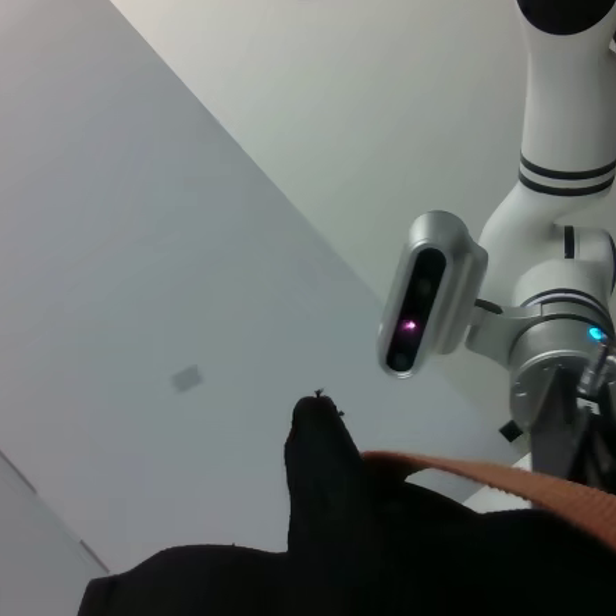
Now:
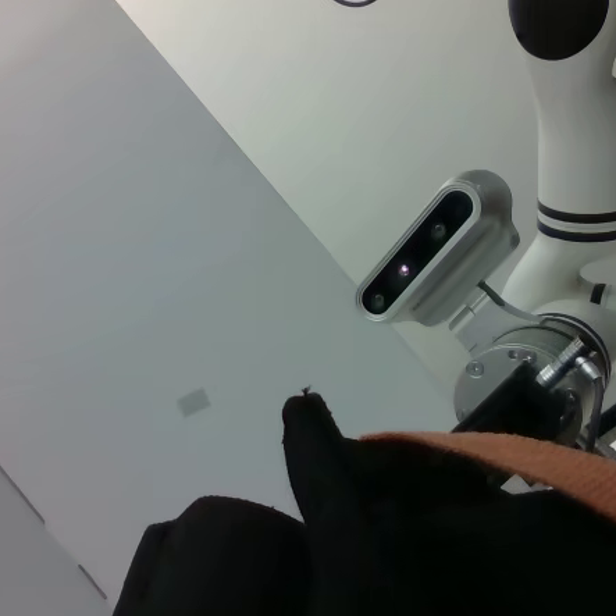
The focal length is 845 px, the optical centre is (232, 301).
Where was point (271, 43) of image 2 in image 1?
[245, 11]
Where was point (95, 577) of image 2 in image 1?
[95, 550]
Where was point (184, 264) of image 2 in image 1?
[171, 244]
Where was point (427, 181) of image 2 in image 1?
[404, 147]
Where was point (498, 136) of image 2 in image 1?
[473, 101]
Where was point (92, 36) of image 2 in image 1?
[71, 17]
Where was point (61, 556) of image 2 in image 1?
[61, 533]
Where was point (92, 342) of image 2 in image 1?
[83, 323]
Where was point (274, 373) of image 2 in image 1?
[264, 348]
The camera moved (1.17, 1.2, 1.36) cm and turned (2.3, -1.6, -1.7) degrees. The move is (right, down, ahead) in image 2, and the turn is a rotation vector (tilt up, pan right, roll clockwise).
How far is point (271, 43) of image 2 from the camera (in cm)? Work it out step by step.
Match in image 1: (245, 11)
Lens distortion: small
With the camera's turn undone = (245, 11) rotated by (-2.3, 1.6, 1.7) degrees = (276, 49)
Disparity in y = 49 - 43 = 6 px, too small to triangulate
Depth by eye ~ 195.7 cm
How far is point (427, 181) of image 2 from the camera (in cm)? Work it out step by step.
Match in image 1: (404, 147)
Lens distortion: small
With the camera's turn undone = (404, 147) rotated by (-2.3, 1.6, 1.7) degrees = (432, 186)
Disparity in x = 432 - 427 = 5 px, too small to triangulate
Depth by eye ~ 191.7 cm
